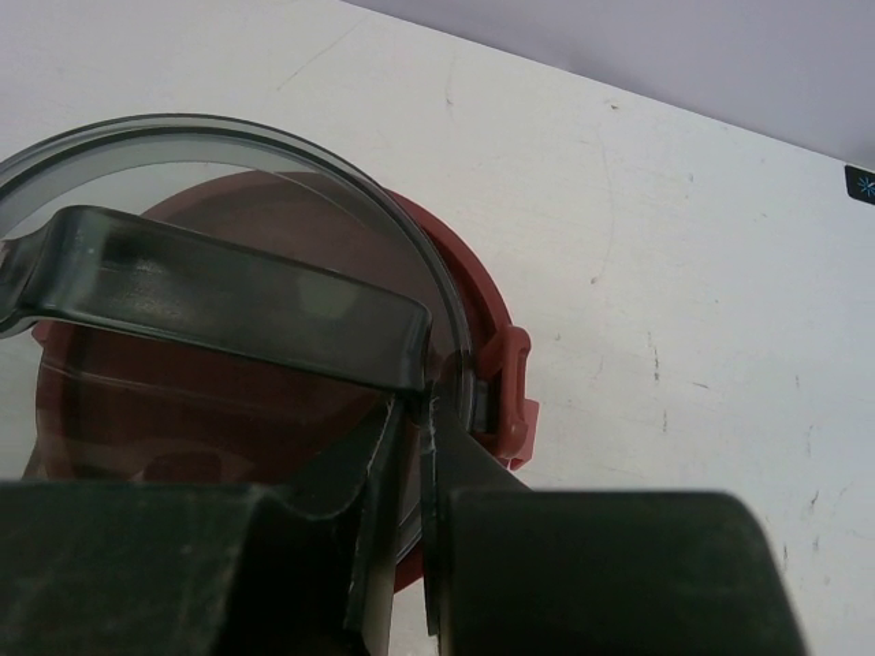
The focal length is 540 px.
Side of the lid with respect to the end effector: left or right?
A) right
B) left
Answer:
B)
